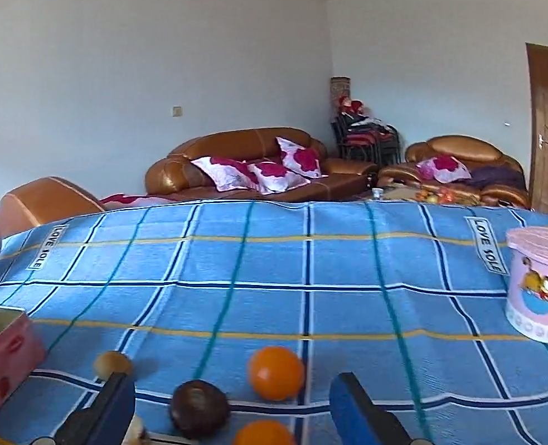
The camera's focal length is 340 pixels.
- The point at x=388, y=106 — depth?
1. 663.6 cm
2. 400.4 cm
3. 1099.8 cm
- 2.
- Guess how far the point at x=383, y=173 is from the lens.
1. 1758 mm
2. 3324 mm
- 2.
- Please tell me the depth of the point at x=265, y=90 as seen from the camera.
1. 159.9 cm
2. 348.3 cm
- 2.
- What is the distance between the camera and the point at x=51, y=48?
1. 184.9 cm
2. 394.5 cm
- 1.
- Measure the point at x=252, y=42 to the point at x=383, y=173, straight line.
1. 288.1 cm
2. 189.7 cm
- 2.
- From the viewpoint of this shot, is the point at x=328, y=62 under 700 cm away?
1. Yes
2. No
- 1.
